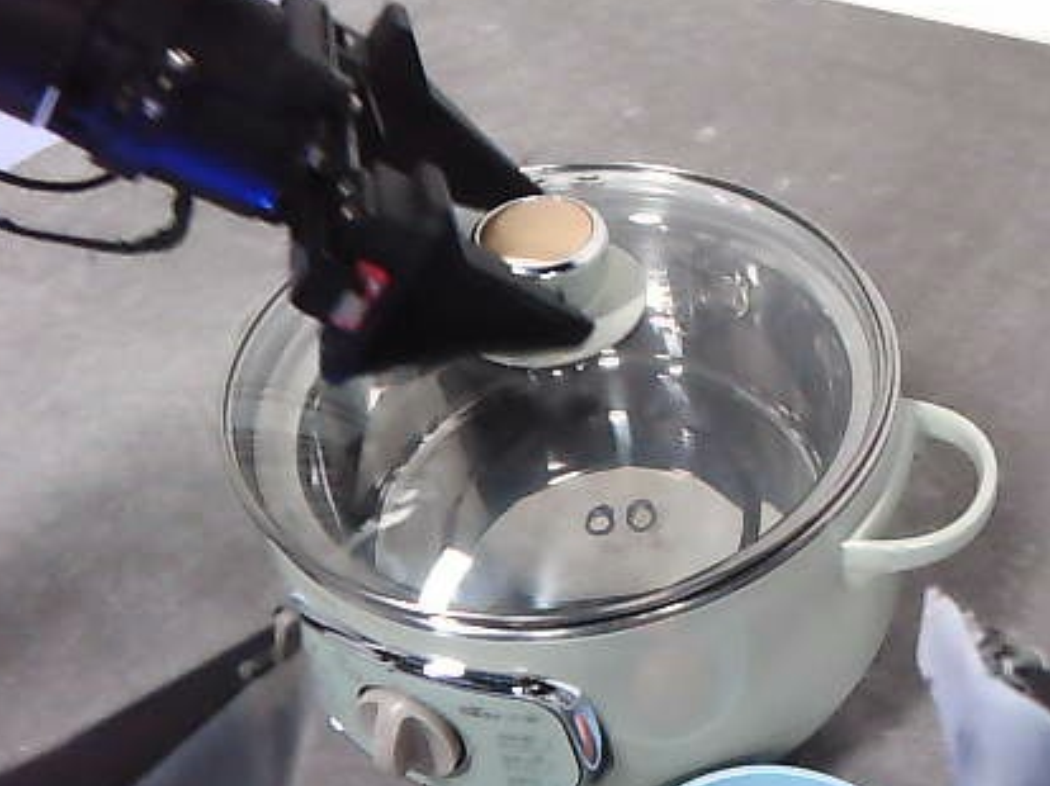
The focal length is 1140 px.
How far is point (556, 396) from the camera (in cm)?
50.5
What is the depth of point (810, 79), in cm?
80.2
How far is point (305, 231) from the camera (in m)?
0.34
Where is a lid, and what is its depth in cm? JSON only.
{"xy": [483, 495], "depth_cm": 50.8}
